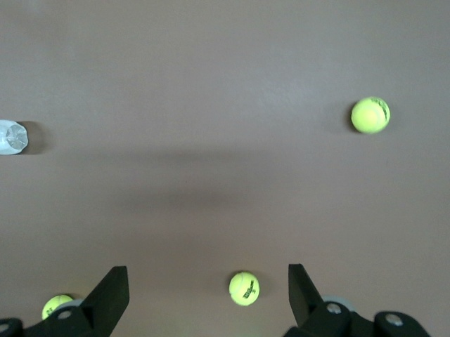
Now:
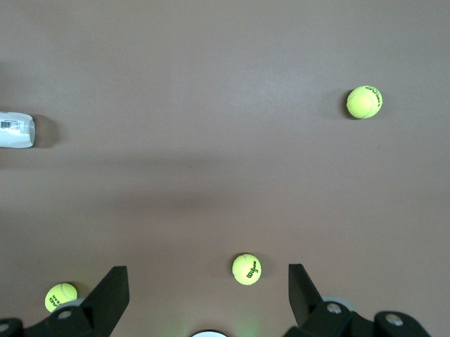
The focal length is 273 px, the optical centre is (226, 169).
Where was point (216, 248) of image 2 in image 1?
[213, 265]
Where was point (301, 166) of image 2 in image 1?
[302, 182]
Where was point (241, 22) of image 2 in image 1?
[239, 31]
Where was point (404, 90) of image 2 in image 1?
[415, 102]
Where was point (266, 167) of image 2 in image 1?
[265, 182]
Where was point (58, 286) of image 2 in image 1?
[55, 298]
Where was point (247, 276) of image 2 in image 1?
[244, 296]
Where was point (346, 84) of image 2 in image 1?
[350, 96]
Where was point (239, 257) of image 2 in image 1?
[236, 275]
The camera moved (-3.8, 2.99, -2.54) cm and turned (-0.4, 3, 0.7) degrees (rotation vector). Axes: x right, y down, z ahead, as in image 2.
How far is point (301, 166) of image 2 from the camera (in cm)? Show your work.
Same point in image 1: (302, 182)
Lens distortion: small
Corrected for the turn = (302, 182) rotated by (0.4, -3, -0.7) degrees = (287, 179)
Disparity in x = 287 - 301 = -14 px
Pixels from centre = 287 - 226 = 61 px
Depth = (focal length * move right - pixels from centre * move ahead) / disparity = (273 * (-3.8) - 61 * (-2.54)) / (-14) = (-1037.4 - (-154.94)) / (-14) = -882.46 / (-14) = 63.0 cm
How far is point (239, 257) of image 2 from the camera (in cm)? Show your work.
Same point in image 1: (236, 275)
Lens distortion: small
Corrected for the turn = (236, 275) rotated by (0.4, -3, -0.7) degrees = (223, 273)
Disparity in x = 223 - 239 = -16 px
Pixels from centre = 223 - 226 = -3 px
Depth = (focal length * move right - pixels from centre * move ahead) / disparity = (273 * (-3.8) - (-3) * (-2.54)) / (-16) = (-1037.4 - 7.62) / (-16) = -1045.02 / (-16) = 65.3 cm
